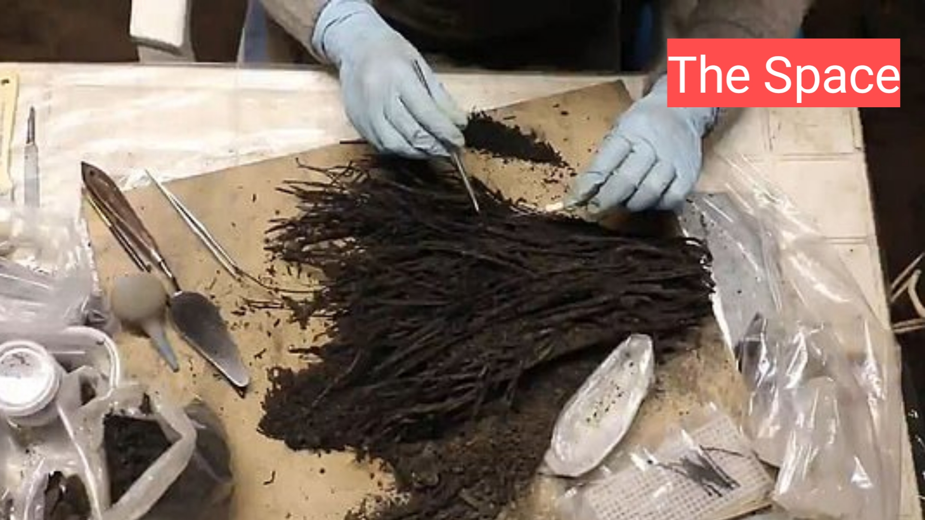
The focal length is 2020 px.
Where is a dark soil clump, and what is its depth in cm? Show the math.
Position in the image: (509, 141)
Edges: (465, 128), (570, 167)
Apparent size = √((570 - 465)² + (167 - 128)²) = 112 px
True size ≈ 10.6 cm
Depth = focal length · true size / apparent size = 2020 · 10.6 / 112 = 191.2 cm
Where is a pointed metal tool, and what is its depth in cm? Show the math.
Position in the image: (451, 147)
Edges: (415, 59), (479, 211)
Apparent size = √((479 - 415)² + (211 - 59)²) = 165 px
True size ≈ 15.0 cm
Depth = focal length · true size / apparent size = 2020 · 15.0 / 165 = 183.6 cm
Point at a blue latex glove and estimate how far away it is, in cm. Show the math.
Position in the image: (646, 156)
Edges: (589, 209), (714, 108)
Apparent size = √((714 - 589)² + (209 - 108)²) = 161 px
True size ≈ 14.5 cm
Depth = focal length · true size / apparent size = 2020 · 14.5 / 161 = 181.9 cm
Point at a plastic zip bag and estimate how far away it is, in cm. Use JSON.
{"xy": [19, 269], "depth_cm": 179.9}
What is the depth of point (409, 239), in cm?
184.0
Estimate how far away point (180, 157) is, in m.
1.896
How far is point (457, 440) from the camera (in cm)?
176.8
